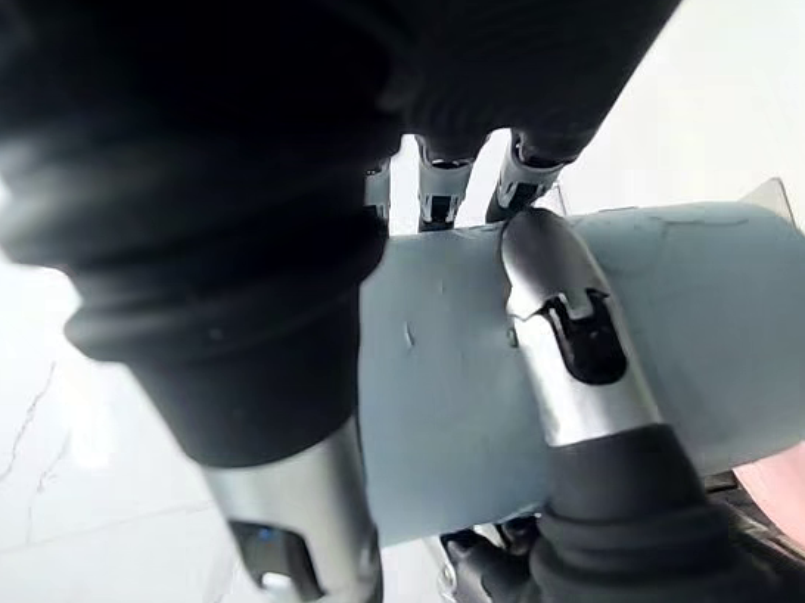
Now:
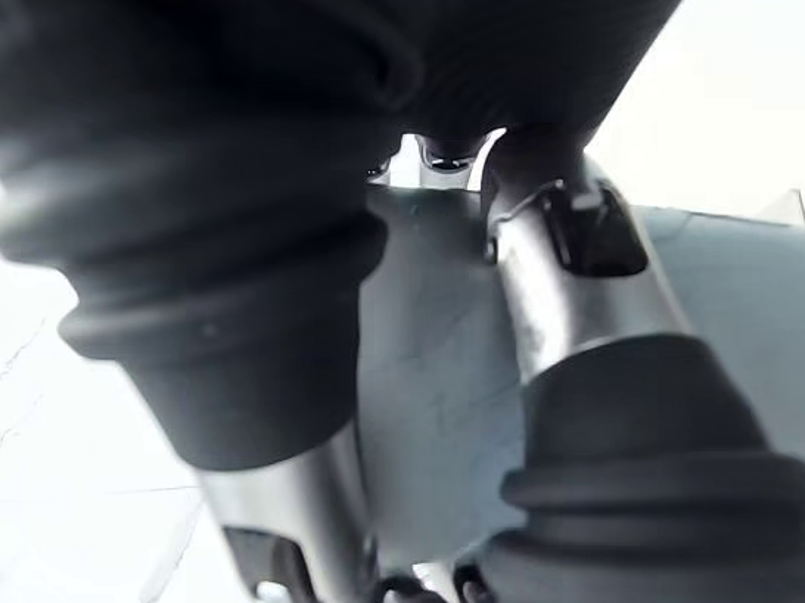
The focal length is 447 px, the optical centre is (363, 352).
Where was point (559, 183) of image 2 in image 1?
moved
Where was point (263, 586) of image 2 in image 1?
on the gripper
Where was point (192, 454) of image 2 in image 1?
on the gripper
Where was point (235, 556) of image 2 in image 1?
on the gripper
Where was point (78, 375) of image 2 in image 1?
[99, 410]
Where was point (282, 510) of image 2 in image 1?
moved
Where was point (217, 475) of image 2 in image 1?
on the gripper
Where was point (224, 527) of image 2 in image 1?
on the gripper
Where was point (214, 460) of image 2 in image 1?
on the gripper
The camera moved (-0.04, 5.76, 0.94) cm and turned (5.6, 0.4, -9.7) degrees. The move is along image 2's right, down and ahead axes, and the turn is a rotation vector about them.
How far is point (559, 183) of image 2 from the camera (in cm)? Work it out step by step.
In image 1: it moved, so can't triangulate
Depth by eye: about 7.2 cm
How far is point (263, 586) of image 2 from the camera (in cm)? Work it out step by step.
In image 1: it moves with the camera, so can't triangulate
Depth by eye: about 7.1 cm
